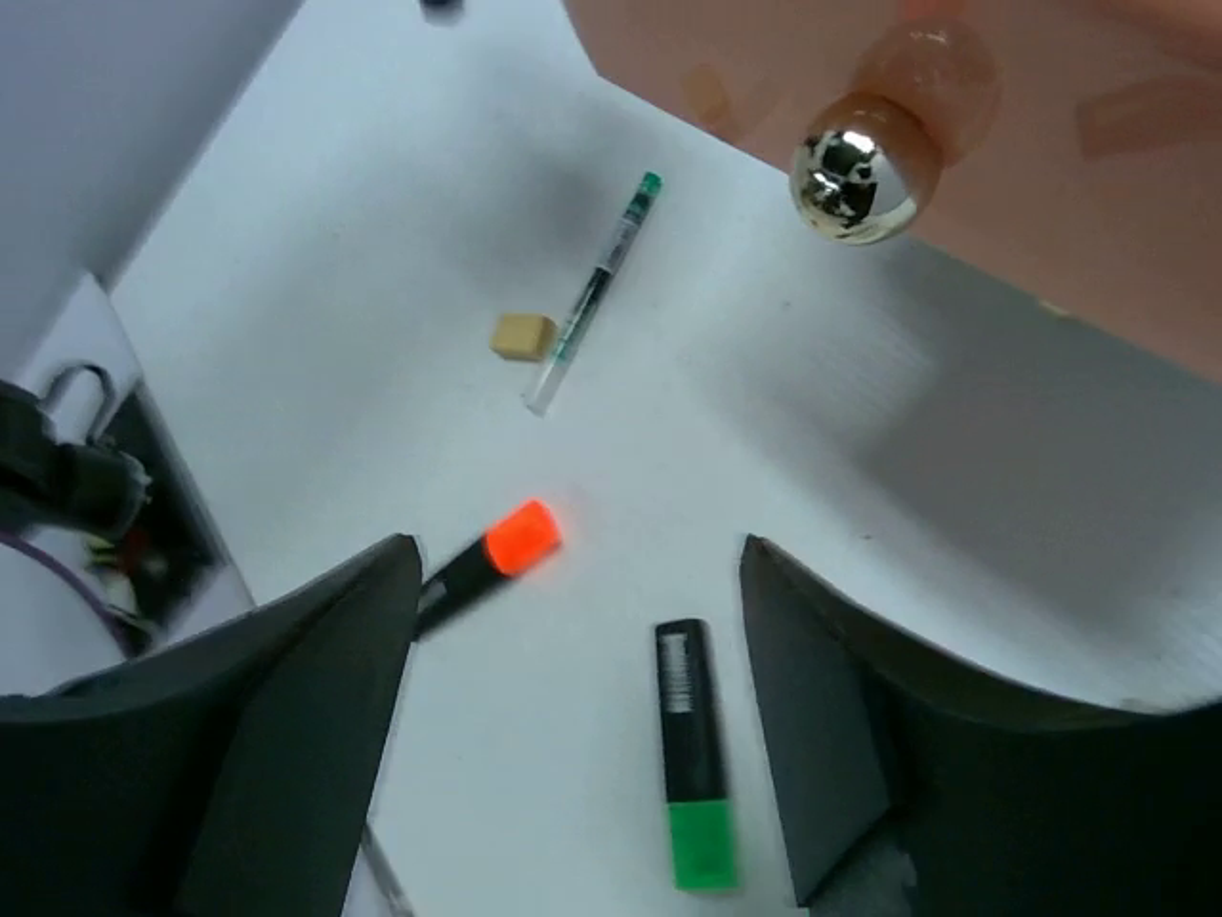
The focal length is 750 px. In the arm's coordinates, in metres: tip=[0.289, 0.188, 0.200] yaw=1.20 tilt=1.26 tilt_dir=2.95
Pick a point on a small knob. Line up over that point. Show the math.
Small knob: pixel (867, 163)
Going straight down, the gripper lands at: (821, 641)
Gap right in the picture: about 0.066 m
Gap up in the picture: about 0.047 m
Picture right, in the arm's axes = (cos(yaw), sin(yaw)) = (cos(1.20), sin(1.20)) = (0.362, 0.932)
Picture up, in the arm's axes = (-sin(yaw), cos(yaw)) = (-0.932, 0.362)
Move = gap right * picture right + gap up * picture up = 0.066 * (0.362, 0.932) + 0.047 * (-0.932, 0.362) = (-0.020, 0.079) m
Target = tip + move = (0.289, 0.188) + (-0.020, 0.079) = (0.269, 0.267) m
Distance to move = sqrt((-0.020)^2 + 0.079^2) = 0.081 m
Lined up before moving (within 0.02 m)? 0.081 >= 0.02, so no
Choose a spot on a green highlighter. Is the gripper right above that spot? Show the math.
Green highlighter: pixel (697, 797)
Going straight down, the gripper lands at: (821, 641)
Gap right in the picture: about -0.052 m
Gap up in the picture: about -0.060 m
Picture right, in the arm's axes = (cos(yaw), sin(yaw)) = (cos(1.20), sin(1.20)) = (0.362, 0.932)
Picture up, in the arm's axes = (-sin(yaw), cos(yaw)) = (-0.932, 0.362)
Move = gap right * picture right + gap up * picture up = -0.052 * (0.362, 0.932) + (-0.060) * (-0.932, 0.362) = (0.037, -0.070) m
Target = tip + move = (0.289, 0.188) + (0.037, -0.070) = (0.326, 0.118) m
Distance to move = sqrt(0.037^2 + (-0.070)^2) = 0.079 m
Lined up (within 0.02 m)? 0.079 >= 0.02, so no
